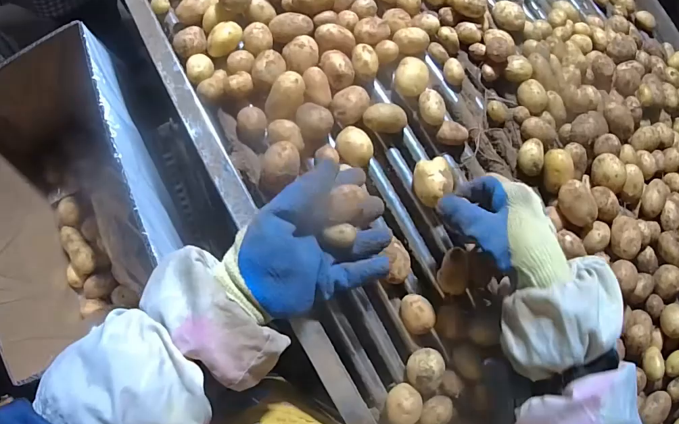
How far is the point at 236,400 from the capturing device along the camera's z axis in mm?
318

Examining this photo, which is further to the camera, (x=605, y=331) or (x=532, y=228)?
(x=532, y=228)

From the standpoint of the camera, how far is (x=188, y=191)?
2.305 feet

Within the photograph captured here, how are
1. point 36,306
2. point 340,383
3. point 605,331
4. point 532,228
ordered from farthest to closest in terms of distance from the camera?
1. point 36,306
2. point 340,383
3. point 532,228
4. point 605,331

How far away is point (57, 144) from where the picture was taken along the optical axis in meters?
0.584

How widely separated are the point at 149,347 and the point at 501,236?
299 mm

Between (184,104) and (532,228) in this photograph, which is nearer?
(532,228)

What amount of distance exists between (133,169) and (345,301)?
27.7 cm

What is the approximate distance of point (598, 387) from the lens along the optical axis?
10.16 inches

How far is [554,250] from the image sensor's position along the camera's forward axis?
0.335 m

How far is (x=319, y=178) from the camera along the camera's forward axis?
33.6cm

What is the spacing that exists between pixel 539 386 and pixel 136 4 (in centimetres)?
59.7

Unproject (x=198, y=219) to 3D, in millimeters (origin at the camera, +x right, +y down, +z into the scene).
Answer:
(-247, 13, 707)

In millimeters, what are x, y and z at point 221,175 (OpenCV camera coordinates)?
(-117, -36, 405)

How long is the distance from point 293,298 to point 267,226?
6.5cm

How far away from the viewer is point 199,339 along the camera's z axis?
0.271 meters

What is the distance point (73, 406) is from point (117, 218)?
244 mm

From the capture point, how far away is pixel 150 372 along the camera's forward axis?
9.97 inches

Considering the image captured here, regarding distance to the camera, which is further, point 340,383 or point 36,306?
point 36,306

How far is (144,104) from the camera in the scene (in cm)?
70.7

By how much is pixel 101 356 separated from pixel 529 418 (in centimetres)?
33.7

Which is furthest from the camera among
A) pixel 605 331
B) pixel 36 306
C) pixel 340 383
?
pixel 36 306

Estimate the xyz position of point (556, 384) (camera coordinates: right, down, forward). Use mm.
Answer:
(188, 143, 297)
